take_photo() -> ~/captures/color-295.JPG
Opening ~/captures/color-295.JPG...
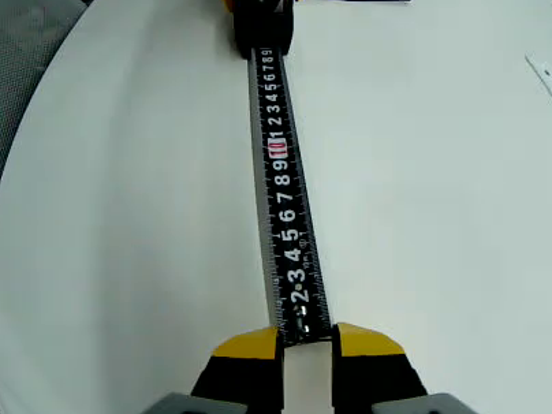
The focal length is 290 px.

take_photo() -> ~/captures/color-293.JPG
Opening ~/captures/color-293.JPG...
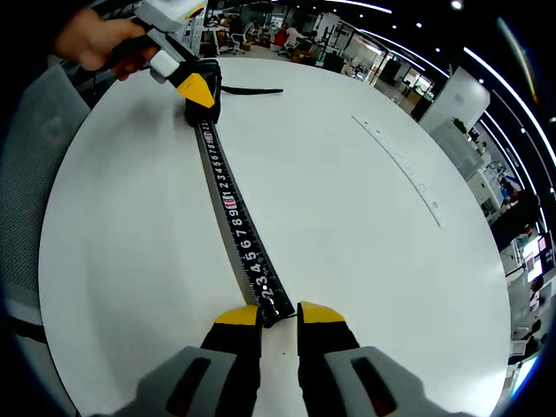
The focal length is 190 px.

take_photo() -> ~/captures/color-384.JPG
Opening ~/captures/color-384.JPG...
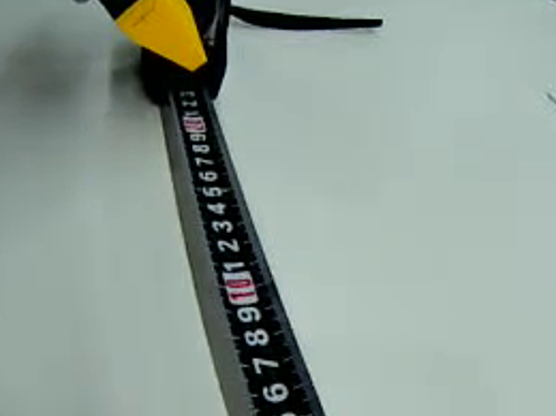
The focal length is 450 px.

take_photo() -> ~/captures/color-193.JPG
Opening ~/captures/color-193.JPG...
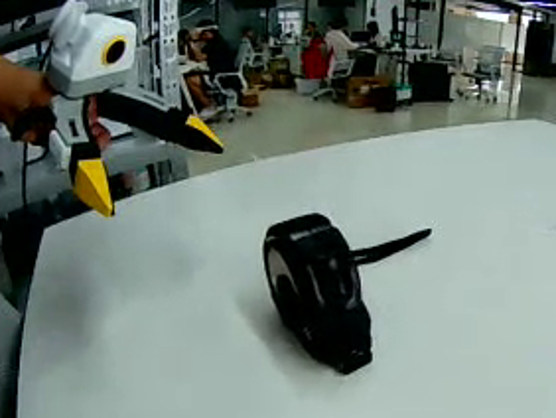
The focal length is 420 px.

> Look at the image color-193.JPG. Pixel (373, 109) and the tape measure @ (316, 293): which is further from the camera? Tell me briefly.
Pixel (373, 109), I'd say.
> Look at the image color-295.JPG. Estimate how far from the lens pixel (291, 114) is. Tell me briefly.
That's 0.168 m.
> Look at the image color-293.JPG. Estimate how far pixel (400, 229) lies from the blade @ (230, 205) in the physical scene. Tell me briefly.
About 0.206 m.
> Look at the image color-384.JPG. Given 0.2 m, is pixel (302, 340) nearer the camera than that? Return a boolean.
True
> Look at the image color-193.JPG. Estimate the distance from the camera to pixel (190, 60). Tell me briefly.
I'd estimate 4.361 m.
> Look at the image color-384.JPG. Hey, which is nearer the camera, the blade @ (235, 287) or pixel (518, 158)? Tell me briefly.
That's the blade @ (235, 287).
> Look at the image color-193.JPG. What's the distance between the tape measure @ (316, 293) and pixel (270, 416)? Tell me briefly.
It comes to 0.083 m.
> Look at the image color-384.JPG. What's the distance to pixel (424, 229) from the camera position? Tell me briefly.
Close to 0.201 m.
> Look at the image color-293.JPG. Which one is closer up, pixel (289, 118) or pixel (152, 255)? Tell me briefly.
Pretty sure it's pixel (152, 255).
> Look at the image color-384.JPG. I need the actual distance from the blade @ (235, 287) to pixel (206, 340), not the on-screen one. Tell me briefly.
Approximately 0.021 m.
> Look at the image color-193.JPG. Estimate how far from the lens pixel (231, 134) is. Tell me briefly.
4.049 m from the camera.
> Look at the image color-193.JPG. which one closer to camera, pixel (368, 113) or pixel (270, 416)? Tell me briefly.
Pixel (270, 416), by the look of it.
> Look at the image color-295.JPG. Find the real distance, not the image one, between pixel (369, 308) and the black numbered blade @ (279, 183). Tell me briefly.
Straight line: 0.079 m.
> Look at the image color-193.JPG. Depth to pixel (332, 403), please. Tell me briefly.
Depth: 0.238 m.
